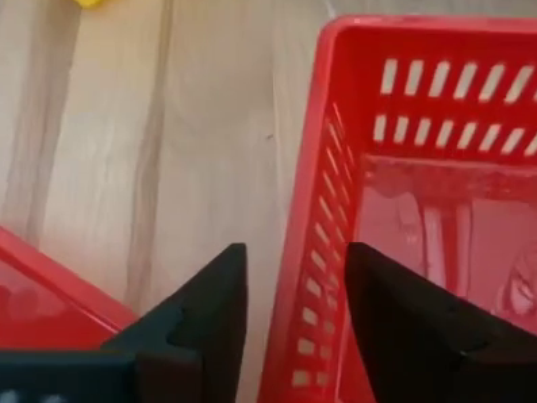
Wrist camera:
Question: Suppose the red basket located at (493, 153) gets bumped leftward in the photo. Does that move it toward the centre?
Answer: yes

Question: Suppose the red basket located at (493, 153) gets bumped rightward in the photo. Does that move it toward the centre?
Answer: no

